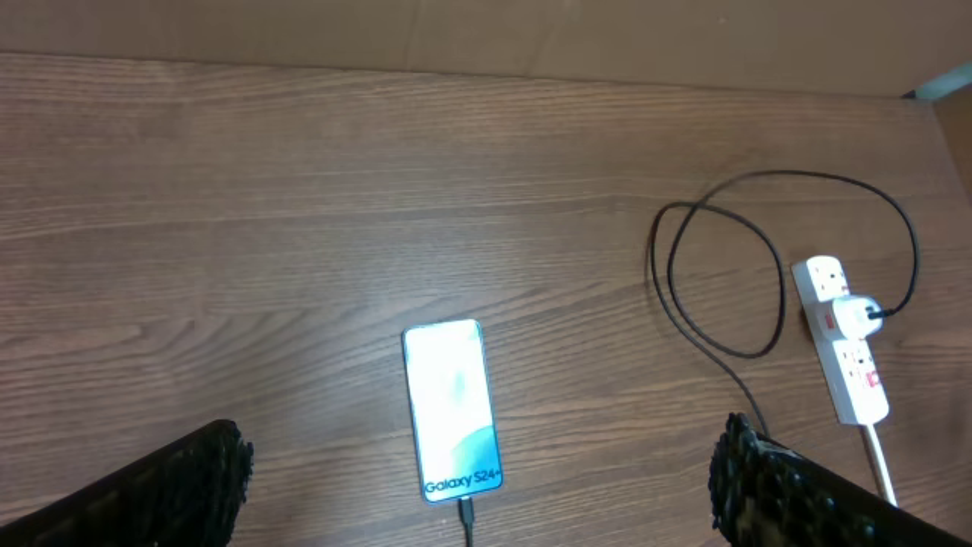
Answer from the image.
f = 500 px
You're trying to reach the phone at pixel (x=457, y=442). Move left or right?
The phone at pixel (x=457, y=442)? left.
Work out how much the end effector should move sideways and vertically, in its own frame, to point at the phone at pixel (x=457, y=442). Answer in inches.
Go 1.1 in left and 10.7 in down.
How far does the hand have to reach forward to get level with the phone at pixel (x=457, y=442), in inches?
Estimated 10.7 in.
